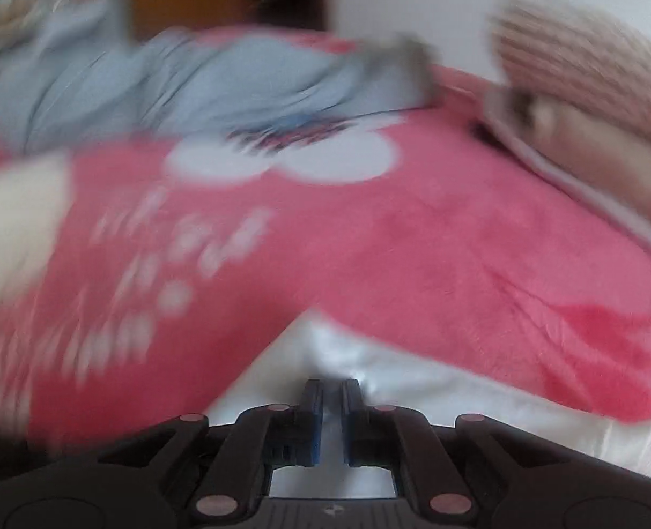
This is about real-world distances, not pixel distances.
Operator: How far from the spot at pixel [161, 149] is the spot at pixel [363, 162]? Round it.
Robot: ~18 centimetres
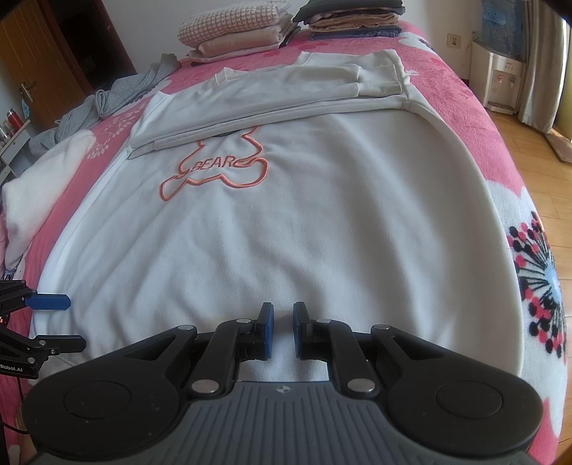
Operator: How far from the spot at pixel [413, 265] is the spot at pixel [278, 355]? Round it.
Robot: ~10 centimetres
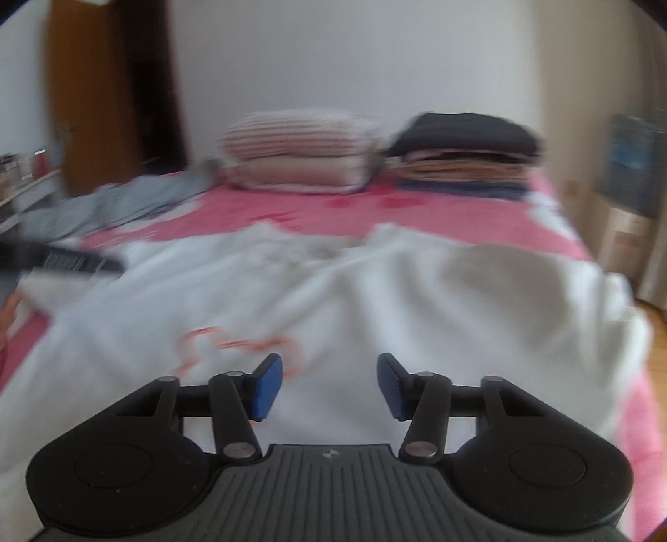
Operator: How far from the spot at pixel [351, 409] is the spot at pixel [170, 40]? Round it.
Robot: ~226 centimetres
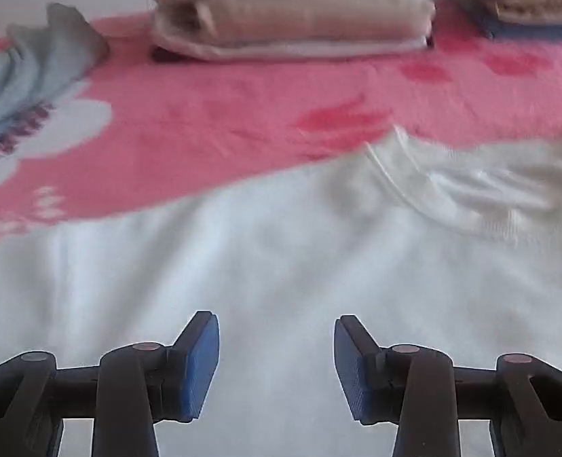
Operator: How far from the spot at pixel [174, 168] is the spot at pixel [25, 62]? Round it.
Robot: ~25 centimetres
